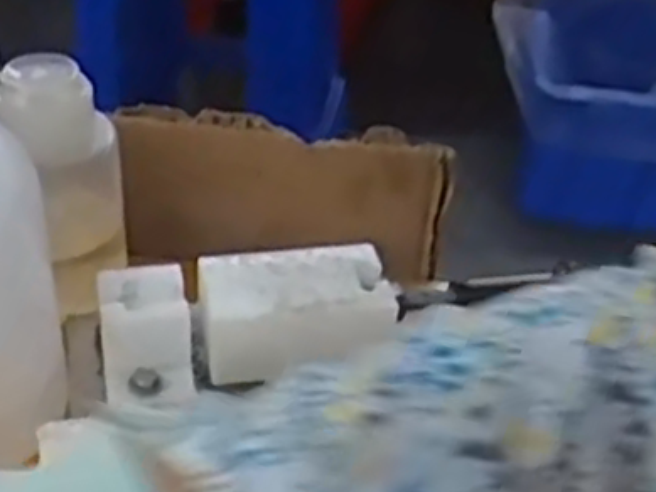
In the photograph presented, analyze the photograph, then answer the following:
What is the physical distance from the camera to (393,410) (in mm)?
289

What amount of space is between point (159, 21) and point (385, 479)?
136.2cm

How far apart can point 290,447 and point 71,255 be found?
0.220 m

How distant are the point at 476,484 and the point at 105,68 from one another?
1.563 meters

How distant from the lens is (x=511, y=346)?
0.311 metres

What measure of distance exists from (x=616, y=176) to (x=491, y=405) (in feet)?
4.631

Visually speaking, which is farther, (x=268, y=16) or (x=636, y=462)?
(x=268, y=16)

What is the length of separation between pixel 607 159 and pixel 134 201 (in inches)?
48.32

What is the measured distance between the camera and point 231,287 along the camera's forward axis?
1.331ft

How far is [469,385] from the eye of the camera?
0.299 m

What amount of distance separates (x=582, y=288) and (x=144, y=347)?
0.521 feet

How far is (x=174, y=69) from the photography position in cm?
170.5

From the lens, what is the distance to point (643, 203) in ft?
5.609

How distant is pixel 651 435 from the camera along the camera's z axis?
0.318 meters

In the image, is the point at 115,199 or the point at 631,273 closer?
the point at 631,273

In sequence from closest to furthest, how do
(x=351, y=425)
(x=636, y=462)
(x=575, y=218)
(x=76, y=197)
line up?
(x=351, y=425) < (x=636, y=462) < (x=76, y=197) < (x=575, y=218)

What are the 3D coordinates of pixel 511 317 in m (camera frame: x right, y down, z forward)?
(0.053, 0.021, 0.322)

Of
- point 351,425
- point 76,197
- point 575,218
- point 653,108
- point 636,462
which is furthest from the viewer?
point 575,218

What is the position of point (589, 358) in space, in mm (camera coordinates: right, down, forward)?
(73, 32, 312)

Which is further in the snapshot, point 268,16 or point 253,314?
point 268,16

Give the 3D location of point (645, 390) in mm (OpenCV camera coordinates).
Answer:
(89, 41, 314)

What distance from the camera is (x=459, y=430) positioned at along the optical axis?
0.291m

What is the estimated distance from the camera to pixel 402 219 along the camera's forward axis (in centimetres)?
50.0
